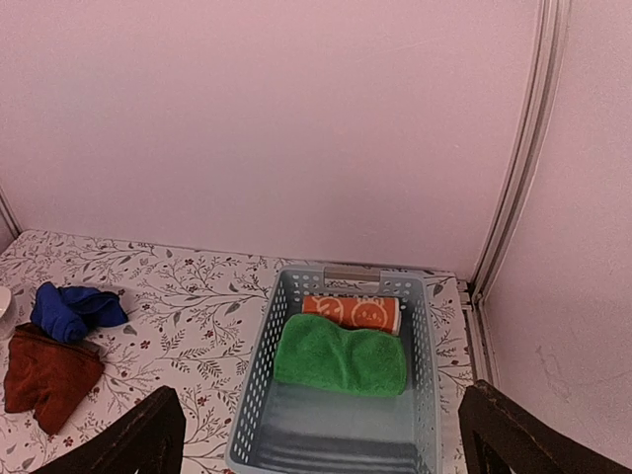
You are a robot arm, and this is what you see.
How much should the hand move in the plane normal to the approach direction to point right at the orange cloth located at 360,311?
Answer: 5.8 centimetres to the right, 19.2 centimetres down.
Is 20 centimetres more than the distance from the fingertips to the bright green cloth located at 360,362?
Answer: No.
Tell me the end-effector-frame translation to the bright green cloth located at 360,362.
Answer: 5.1 centimetres to the right, 20.9 centimetres down, 21.3 centimetres forward.
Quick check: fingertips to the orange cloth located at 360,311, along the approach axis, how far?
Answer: About 29.2 centimetres.
